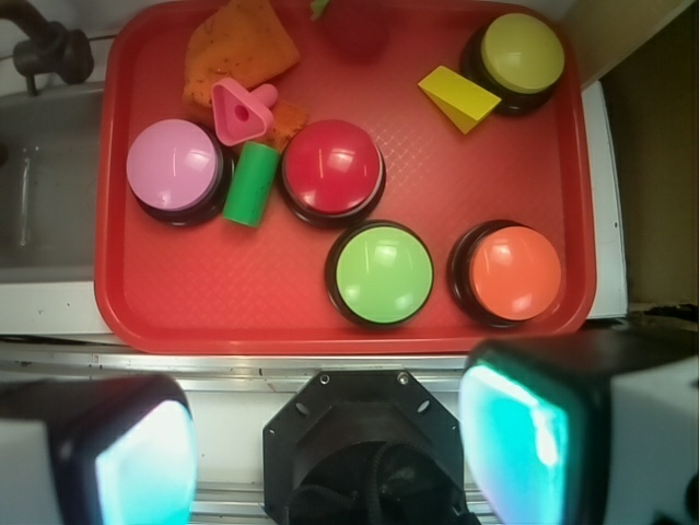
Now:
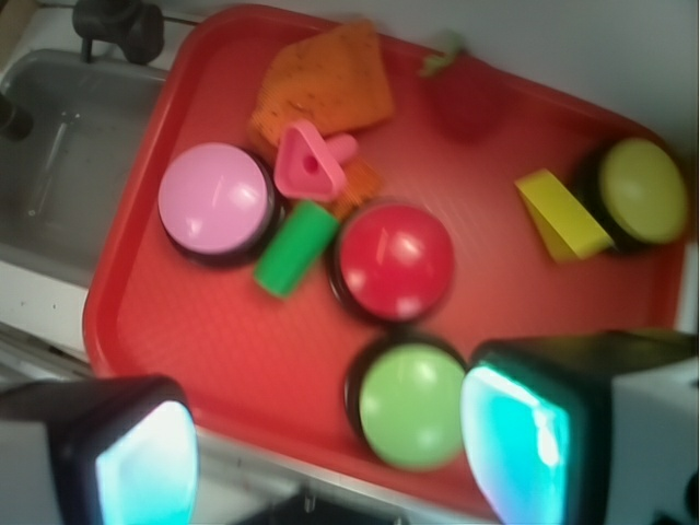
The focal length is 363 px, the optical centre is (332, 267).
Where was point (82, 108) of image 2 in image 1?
[39, 141]
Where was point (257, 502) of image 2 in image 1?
[286, 404]
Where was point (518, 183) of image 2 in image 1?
[421, 83]
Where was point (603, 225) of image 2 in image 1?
[497, 94]
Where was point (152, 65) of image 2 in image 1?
[89, 80]
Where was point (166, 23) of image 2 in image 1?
[91, 43]
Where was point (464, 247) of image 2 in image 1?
[390, 147]
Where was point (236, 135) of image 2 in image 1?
[176, 112]
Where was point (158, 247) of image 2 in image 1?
[140, 225]
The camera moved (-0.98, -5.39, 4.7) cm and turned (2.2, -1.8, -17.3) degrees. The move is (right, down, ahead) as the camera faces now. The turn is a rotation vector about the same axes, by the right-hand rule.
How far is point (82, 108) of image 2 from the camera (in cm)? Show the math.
Same point in image 1: (39, 141)
Lens distortion: too large to triangulate
Depth ~ 32.6 cm
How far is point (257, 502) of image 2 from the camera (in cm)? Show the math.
Same point in image 1: (286, 404)
Lens distortion: too large to triangulate
Depth ~ 23.6 cm
